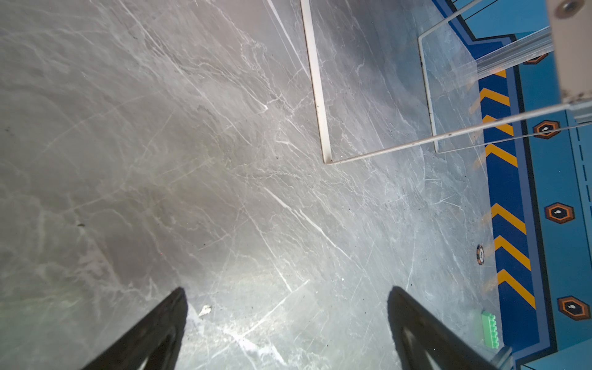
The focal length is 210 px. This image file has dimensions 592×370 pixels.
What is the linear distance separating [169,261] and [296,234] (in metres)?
0.101

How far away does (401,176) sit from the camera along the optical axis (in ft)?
1.005

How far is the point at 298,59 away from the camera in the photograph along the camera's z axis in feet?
0.697

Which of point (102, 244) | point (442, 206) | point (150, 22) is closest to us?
point (102, 244)

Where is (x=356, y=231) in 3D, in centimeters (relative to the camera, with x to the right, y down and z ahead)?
(7.6, 5.3, 23.8)

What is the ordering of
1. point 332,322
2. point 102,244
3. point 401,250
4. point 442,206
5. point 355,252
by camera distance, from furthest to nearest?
point 442,206 > point 401,250 > point 355,252 > point 332,322 > point 102,244

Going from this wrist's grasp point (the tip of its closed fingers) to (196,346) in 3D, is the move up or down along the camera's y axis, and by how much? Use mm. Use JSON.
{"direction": "down", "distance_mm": 51}

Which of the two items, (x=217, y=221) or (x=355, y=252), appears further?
(x=355, y=252)

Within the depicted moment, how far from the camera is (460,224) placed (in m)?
0.418

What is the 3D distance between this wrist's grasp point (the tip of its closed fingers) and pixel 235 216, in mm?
81

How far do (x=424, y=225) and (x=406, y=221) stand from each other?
57 millimetres

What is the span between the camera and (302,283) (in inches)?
7.45

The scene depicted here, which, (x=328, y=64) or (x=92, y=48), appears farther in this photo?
(x=328, y=64)

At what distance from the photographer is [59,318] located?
10.4 cm

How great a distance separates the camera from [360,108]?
0.868ft

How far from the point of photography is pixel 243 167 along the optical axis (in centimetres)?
16.7

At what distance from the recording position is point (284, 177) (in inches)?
7.42

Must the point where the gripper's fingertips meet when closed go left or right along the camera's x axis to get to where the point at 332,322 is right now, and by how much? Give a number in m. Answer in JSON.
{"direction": "right", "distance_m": 0.043}

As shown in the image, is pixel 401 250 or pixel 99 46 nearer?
pixel 99 46

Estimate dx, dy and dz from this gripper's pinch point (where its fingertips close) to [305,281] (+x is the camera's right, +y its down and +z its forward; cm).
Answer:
(1.4, 3.6, 9.6)

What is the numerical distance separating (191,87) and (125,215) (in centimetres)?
9.1

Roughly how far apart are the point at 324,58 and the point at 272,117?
0.345 ft

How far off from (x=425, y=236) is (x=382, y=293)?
13.6cm

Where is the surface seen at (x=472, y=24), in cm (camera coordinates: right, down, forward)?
(47.0, -37.8, 53.3)

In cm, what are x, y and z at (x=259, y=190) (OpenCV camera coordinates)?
(-2.5, 0.7, 17.3)

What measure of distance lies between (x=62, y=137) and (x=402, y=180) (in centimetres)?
34.8

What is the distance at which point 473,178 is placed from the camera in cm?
49.7
